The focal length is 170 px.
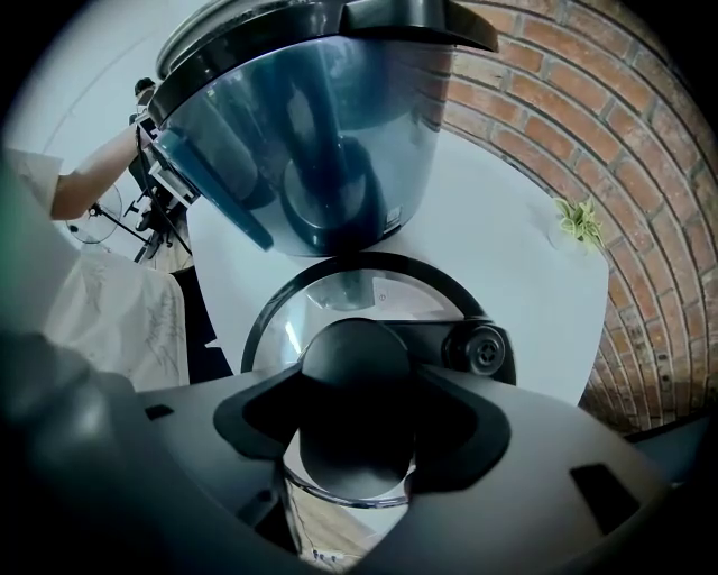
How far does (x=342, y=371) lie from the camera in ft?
0.304

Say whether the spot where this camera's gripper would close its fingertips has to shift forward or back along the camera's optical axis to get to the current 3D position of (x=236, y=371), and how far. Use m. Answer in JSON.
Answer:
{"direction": "forward", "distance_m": 0.059}

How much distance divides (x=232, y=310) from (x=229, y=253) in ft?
0.320

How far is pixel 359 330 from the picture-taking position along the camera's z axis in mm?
99

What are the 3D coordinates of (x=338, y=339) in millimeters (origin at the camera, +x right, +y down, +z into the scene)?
(-12, 33, 98)

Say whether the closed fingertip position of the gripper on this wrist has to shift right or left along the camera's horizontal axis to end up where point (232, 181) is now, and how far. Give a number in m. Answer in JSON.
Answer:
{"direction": "left", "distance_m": 0.076}

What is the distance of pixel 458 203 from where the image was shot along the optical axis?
0.210 meters

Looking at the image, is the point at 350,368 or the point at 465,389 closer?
the point at 465,389

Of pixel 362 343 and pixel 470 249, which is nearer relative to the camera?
pixel 362 343

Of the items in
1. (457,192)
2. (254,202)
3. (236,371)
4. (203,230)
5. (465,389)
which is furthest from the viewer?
(203,230)

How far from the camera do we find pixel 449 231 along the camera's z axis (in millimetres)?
195

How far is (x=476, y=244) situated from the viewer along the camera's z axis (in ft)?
0.608

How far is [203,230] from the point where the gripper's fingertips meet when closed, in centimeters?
37.6

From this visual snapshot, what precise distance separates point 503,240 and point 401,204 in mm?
153

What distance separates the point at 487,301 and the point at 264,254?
0.283m

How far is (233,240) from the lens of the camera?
23.5cm

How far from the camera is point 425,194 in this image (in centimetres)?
22.0

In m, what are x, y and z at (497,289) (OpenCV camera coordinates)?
(0.158, 0.006, 0.163)

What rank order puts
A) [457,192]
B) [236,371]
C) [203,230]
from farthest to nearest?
[203,230] → [457,192] → [236,371]

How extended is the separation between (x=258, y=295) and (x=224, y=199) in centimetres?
12.9

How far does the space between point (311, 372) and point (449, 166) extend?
348 millimetres

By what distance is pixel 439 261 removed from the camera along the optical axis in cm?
18.3

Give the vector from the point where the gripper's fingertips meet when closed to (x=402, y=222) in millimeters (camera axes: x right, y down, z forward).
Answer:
(58, -124, 83)

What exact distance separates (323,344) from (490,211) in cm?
27.5

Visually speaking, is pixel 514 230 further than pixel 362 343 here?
Yes

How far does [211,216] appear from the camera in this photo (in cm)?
27.4

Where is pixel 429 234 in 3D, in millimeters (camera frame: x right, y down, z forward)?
(86, -61, 197)
